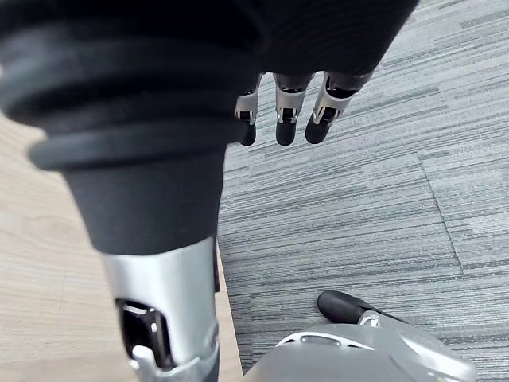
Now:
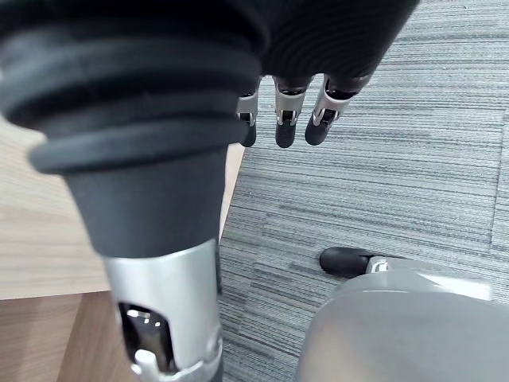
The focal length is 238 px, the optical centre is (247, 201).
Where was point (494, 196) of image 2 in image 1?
[442, 222]
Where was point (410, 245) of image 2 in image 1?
[392, 287]
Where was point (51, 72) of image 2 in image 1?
on the gripper
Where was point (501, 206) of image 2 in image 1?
[452, 228]
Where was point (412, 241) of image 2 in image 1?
[392, 283]
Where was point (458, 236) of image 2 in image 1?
[430, 266]
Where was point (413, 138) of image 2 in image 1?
[356, 192]
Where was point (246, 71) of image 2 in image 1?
on the gripper
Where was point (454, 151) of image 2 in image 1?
[392, 193]
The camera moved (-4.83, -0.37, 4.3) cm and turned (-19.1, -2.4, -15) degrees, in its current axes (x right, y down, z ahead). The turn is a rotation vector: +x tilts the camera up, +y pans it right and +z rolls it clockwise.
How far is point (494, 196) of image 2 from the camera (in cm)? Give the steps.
Same point in image 1: (442, 222)
Lens distortion: too large to triangulate
Estimated depth ~ 47.6 cm
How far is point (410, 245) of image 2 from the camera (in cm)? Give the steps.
Same point in image 1: (392, 287)
Lens distortion: small
With the camera's turn undone = (392, 287) rotated by (19.1, 2.4, 15) degrees = (377, 239)
Parallax in x = 377 - 410 = -33 px
Pixels from centre = 377 - 247 = 130 px
Depth = (focal length * move right - pixels from centre * move ahead) / parallax = (238 * (-4.83) - 130 * 4.3) / (-33) = (-1149.54 - 559) / (-33) = -1708.54 / (-33) = 51.8 cm
